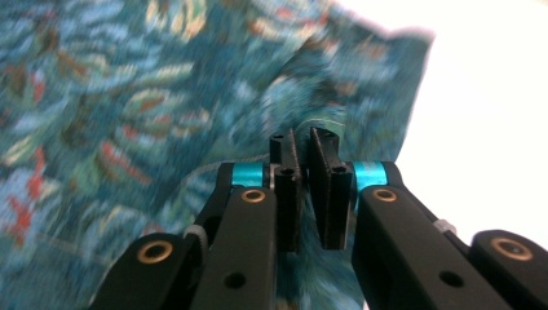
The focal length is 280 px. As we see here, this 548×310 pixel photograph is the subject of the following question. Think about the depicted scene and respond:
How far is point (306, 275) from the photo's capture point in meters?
0.09

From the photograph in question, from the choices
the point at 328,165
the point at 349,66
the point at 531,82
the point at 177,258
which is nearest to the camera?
the point at 177,258

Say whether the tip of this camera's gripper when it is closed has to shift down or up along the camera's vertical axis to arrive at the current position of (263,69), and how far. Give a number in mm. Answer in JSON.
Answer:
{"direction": "up", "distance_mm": 46}

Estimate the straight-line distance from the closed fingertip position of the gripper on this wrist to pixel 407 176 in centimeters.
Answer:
5.3

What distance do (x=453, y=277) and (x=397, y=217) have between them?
0.055ft

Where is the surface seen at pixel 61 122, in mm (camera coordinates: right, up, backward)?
(-83, 13, -109)

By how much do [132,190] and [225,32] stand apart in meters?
0.08

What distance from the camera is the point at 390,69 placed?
5.18 inches

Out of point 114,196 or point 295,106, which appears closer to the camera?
point 114,196

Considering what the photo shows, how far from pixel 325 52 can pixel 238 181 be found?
0.08 m

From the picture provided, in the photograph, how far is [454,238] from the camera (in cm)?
6.6

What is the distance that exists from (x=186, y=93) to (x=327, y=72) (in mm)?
64

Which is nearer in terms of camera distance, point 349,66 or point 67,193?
point 67,193

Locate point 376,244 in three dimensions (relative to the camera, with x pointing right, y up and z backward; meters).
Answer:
(0.023, -0.020, -0.063)

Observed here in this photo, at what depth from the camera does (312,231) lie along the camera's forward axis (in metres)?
0.09

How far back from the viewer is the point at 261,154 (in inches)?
4.45

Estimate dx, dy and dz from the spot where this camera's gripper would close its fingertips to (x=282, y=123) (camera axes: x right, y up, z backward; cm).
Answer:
(-0.5, 1.9, -0.1)

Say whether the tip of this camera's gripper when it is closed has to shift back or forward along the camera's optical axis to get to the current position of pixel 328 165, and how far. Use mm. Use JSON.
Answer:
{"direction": "back", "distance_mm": 29}

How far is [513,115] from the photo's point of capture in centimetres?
14.9

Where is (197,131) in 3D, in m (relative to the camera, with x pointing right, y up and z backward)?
(-0.031, 0.010, -0.115)

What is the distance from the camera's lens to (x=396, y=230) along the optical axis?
0.06 meters

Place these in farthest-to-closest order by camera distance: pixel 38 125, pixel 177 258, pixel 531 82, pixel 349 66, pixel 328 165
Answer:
pixel 531 82 > pixel 349 66 > pixel 38 125 > pixel 328 165 > pixel 177 258

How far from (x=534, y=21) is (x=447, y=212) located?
0.524 feet

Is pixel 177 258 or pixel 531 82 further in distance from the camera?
pixel 531 82

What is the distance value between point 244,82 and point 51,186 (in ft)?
0.28

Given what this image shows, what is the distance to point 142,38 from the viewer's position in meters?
0.13

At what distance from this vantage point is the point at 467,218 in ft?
0.40
